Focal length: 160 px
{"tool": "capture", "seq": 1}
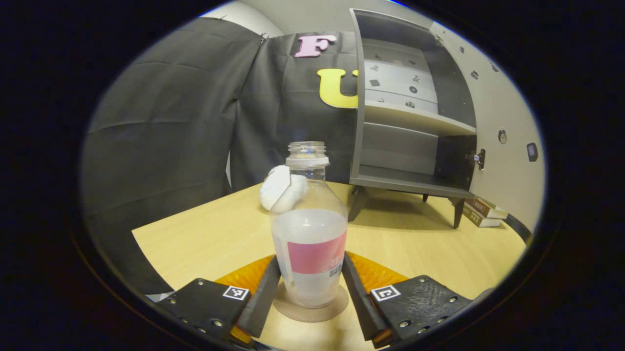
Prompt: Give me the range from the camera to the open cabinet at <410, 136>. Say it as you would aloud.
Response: fifty-one centimetres

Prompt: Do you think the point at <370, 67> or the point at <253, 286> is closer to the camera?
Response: the point at <253, 286>

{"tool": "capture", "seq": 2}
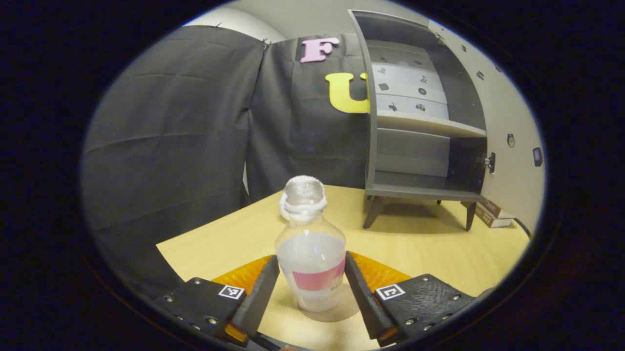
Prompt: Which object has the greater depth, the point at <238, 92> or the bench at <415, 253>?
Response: the point at <238, 92>

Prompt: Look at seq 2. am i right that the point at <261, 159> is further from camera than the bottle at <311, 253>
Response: yes

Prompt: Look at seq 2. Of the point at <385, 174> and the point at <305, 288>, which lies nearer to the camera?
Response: the point at <305, 288>

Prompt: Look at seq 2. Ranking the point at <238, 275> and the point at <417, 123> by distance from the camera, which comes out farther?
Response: the point at <417, 123>

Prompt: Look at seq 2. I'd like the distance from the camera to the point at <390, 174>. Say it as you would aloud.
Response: fifty-one centimetres

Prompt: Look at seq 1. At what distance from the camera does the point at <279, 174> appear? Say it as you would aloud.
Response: forty-seven centimetres

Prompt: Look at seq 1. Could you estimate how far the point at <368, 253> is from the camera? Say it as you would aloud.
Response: twenty-six centimetres

